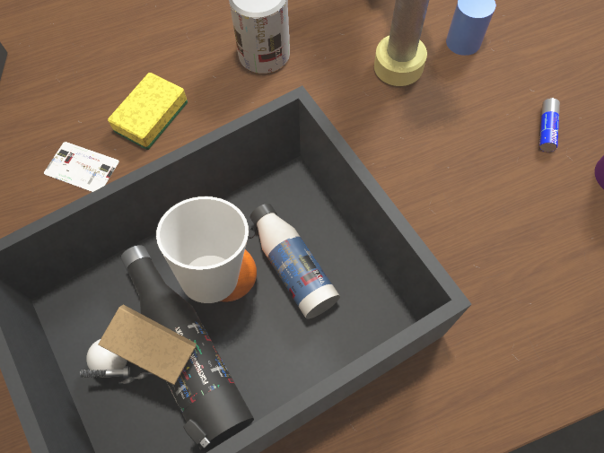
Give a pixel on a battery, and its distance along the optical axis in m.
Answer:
[549,125], 0.714 m

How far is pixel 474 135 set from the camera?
734mm

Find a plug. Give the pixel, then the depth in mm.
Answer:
(196,433), 515 mm

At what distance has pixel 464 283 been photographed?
646mm

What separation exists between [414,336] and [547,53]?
0.51m

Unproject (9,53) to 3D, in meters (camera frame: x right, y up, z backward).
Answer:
(-0.431, 0.255, -0.809)

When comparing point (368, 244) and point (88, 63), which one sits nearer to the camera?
point (368, 244)

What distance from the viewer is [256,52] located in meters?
0.74

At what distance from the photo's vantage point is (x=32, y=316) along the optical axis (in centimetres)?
61.6

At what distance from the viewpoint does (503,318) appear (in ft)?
2.06

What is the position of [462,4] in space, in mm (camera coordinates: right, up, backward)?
(211, 292, -739)

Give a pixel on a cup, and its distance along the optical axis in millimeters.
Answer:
(204, 245), 575 millimeters

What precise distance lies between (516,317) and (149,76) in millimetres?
557

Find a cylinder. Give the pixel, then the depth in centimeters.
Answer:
(470, 21), 73.7 centimeters

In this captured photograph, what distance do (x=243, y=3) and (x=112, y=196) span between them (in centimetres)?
30.1

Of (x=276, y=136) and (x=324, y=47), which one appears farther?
(x=324, y=47)

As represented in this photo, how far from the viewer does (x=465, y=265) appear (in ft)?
2.15

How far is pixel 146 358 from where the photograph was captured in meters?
0.52

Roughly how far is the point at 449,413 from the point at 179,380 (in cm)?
28.6

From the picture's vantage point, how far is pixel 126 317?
51.7 cm
